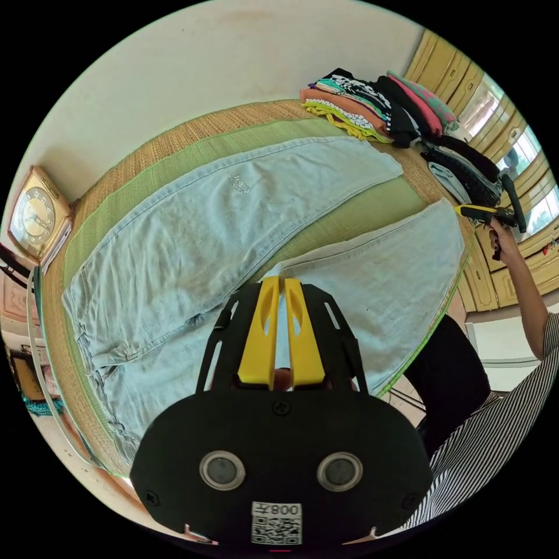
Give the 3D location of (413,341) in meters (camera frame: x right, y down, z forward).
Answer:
(0.286, 0.123, 0.272)

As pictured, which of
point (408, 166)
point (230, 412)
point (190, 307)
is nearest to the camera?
point (230, 412)

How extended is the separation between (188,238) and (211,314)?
6.33 inches

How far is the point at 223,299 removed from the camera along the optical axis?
0.829 feet

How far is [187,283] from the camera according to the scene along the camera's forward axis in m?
0.251

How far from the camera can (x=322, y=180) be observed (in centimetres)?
35.3

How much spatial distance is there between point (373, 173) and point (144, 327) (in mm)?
685

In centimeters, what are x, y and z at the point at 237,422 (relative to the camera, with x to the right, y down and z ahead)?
(-1.5, 4.6, 4.2)

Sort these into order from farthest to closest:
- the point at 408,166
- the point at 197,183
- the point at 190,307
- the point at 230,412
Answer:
1. the point at 408,166
2. the point at 197,183
3. the point at 190,307
4. the point at 230,412

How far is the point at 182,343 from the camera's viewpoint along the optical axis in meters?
0.231

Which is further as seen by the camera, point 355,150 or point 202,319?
point 355,150

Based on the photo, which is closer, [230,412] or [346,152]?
[230,412]

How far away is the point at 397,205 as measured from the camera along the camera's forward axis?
371mm

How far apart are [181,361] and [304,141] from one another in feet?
2.061

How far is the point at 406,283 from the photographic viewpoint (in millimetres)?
306

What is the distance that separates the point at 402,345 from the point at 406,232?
28.0cm

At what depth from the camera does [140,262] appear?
26.3cm

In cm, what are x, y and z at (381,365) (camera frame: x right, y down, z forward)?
(19.2, 15.6, 25.8)

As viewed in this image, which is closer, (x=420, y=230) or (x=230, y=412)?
(x=230, y=412)

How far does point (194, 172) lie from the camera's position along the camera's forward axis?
318 mm

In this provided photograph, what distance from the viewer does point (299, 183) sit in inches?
13.53

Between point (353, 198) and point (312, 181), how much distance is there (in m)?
0.109

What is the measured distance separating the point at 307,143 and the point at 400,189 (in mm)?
329
